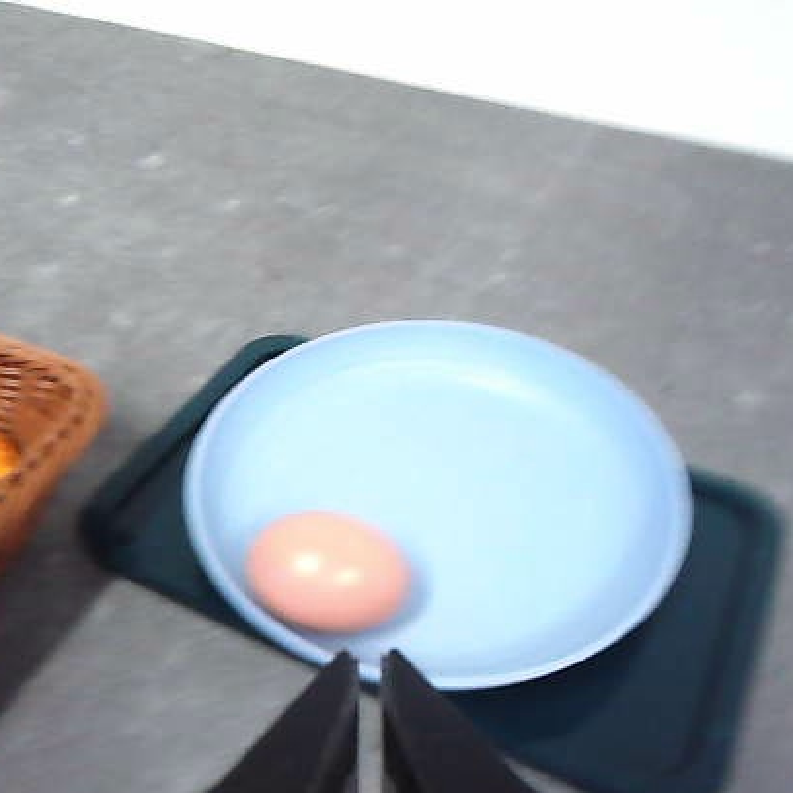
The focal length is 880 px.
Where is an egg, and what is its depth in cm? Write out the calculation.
Position in the image: (324, 569)
Endpoints: (248, 572), (410, 572)
Size in pixels = 410 - 248 = 162 px
Physical size ≈ 5.8 cm
Depth = focal length × physical size / size in pixels = 880 × 5.8 / 162 = 31.5 cm
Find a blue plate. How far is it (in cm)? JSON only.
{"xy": [528, 486], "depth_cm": 38.0}
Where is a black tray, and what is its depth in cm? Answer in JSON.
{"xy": [636, 725], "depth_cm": 31.0}
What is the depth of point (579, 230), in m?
0.555
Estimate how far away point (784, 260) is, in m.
0.537
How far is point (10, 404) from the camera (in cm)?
36.2
